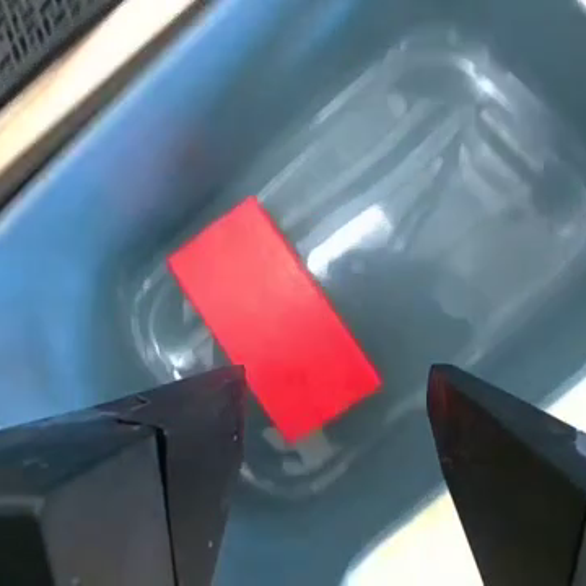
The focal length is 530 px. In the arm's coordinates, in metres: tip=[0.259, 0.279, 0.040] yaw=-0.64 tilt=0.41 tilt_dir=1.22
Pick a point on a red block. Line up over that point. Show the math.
Red block: at (275, 319)
Where the gripper would land: (340, 380)
Offset right in the picture ≈ -0.016 m
Offset up in the picture ≈ 0.014 m
Picture right, in the arm's axes = (cos(yaw), sin(yaw)) = (cos(-0.64), sin(-0.64)) = (0.802, -0.597)
Picture up, in the arm's axes = (-sin(yaw), cos(yaw)) = (0.597, 0.802)
Move = offset right · picture right + offset up · picture up = -0.016 · (0.802, -0.597) + 0.014 · (0.597, 0.802) = (-0.004, 0.021) m
Target = tip + move = (0.259, 0.279) + (-0.004, 0.021) = (0.255, 0.300) m
Length of the move = √((-0.004)² + 0.021²) = 0.021 m
Lined up before the move (within 0.02 m)? 0.021 ≥ 0.02, so no
